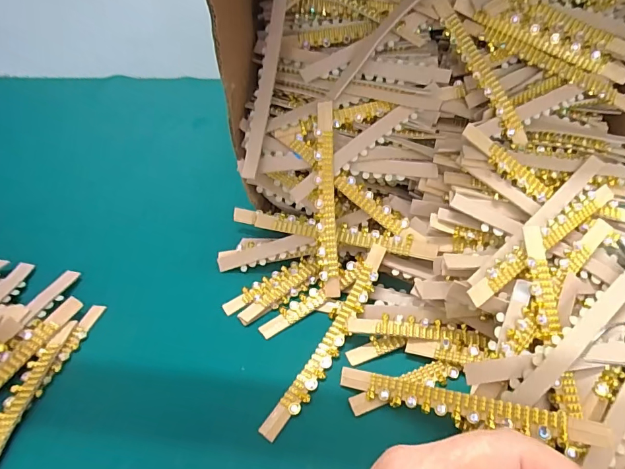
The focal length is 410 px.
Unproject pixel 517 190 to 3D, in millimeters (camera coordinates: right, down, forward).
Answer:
(199, -42, 385)

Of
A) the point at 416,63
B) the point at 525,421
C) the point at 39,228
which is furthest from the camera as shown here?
the point at 39,228

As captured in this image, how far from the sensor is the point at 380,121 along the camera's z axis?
0.43 metres

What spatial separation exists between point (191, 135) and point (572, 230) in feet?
1.88

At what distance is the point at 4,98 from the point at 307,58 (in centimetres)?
65.8

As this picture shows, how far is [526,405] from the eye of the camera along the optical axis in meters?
0.29

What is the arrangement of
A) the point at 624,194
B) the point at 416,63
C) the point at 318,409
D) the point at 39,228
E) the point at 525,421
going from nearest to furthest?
1. the point at 525,421
2. the point at 318,409
3. the point at 624,194
4. the point at 416,63
5. the point at 39,228

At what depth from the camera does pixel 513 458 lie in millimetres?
129

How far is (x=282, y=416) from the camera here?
0.35 m

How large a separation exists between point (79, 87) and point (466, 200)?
31.29 inches

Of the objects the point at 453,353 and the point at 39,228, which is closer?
the point at 453,353

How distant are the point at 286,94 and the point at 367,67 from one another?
96mm

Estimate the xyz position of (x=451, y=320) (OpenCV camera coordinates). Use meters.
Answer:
(0.129, 0.079, 0.372)

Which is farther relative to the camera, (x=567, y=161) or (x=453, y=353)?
(x=567, y=161)

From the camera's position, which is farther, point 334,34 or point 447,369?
point 334,34

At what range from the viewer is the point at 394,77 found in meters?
0.46

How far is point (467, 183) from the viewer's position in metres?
0.41

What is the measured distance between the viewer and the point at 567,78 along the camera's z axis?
427mm

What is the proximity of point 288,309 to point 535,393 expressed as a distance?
0.767 ft

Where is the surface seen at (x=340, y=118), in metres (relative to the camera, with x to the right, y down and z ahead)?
(0.031, -0.124, 0.443)

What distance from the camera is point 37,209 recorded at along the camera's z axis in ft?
1.81

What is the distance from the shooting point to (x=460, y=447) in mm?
134

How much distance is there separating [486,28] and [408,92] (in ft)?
0.38
